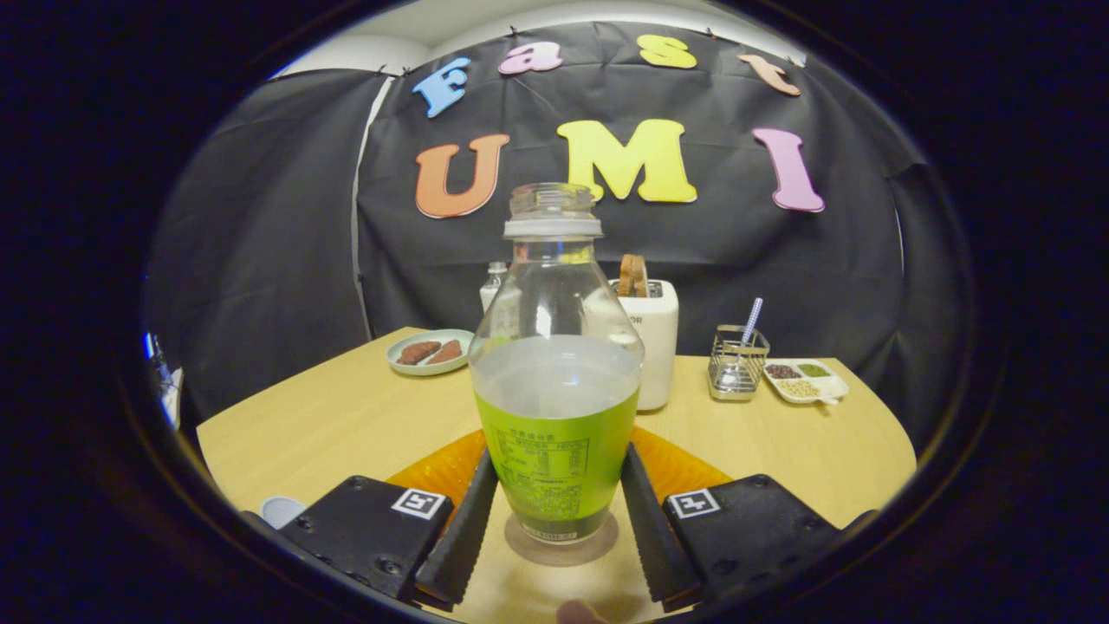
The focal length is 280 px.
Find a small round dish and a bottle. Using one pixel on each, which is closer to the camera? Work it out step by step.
Small round dish: at (421, 369), depth ≈ 43.3 cm
Bottle: at (556, 347), depth ≈ 8.5 cm
Comparison: 8.5 < 43.3
Answer: bottle
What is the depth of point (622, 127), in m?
0.523
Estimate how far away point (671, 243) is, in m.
0.577
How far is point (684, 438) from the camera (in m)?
0.283
